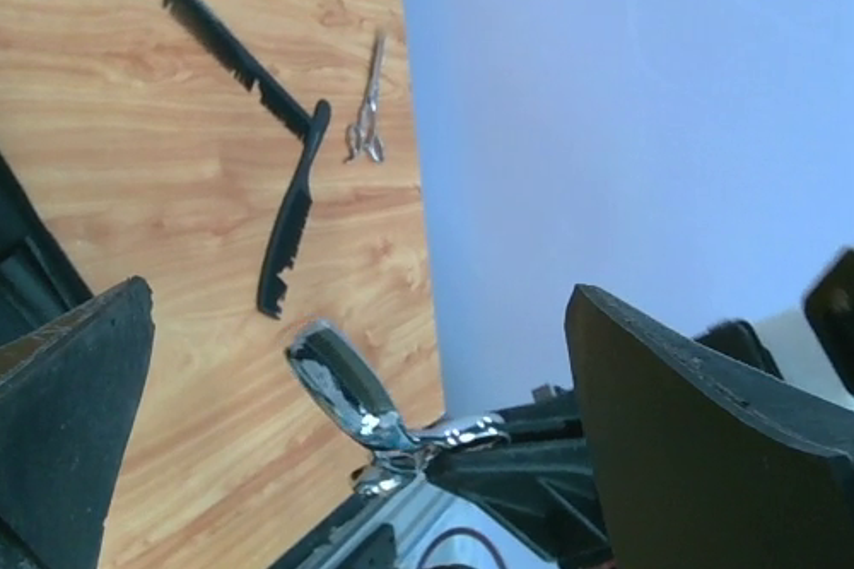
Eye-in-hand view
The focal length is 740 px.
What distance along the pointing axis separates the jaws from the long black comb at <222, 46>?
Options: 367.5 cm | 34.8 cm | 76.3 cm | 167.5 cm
34.8 cm
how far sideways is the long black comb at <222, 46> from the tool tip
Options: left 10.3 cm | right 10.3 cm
left 10.3 cm
